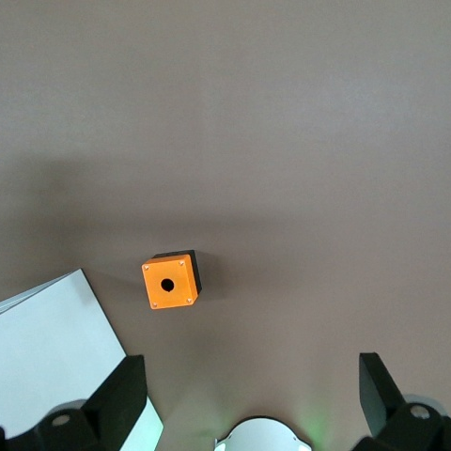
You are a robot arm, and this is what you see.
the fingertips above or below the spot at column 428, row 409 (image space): Above.
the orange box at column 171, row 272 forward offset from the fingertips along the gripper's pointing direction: 0.417 m.
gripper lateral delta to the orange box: Left 0.154 m.
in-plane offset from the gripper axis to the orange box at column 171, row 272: Left 0.154 m and down 0.063 m.
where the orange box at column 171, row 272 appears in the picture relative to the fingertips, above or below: Above.
